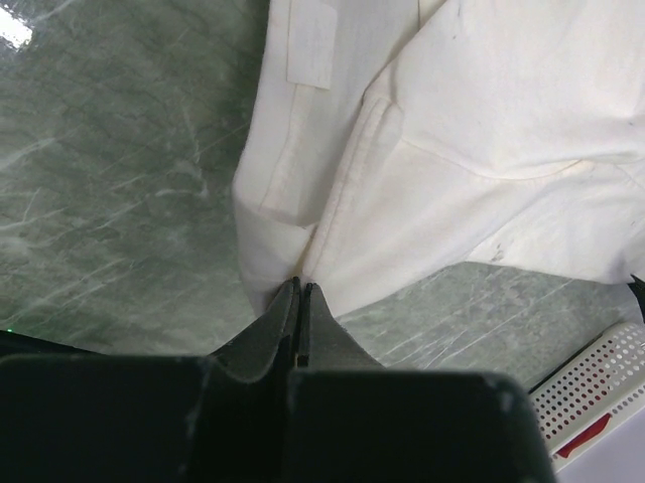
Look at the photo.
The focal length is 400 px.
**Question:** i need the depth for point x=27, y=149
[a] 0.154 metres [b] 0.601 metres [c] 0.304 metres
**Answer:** [a]

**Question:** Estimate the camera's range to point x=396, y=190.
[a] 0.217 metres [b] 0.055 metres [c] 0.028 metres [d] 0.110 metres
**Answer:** [a]

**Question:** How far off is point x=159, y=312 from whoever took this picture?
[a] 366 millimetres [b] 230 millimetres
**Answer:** [b]

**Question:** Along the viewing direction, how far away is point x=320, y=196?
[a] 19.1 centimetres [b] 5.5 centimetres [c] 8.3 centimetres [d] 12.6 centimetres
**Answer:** [a]

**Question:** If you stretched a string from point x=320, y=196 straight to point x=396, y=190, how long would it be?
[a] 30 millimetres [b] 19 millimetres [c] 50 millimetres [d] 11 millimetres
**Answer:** [c]

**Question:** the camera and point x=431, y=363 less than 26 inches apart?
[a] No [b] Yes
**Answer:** [b]

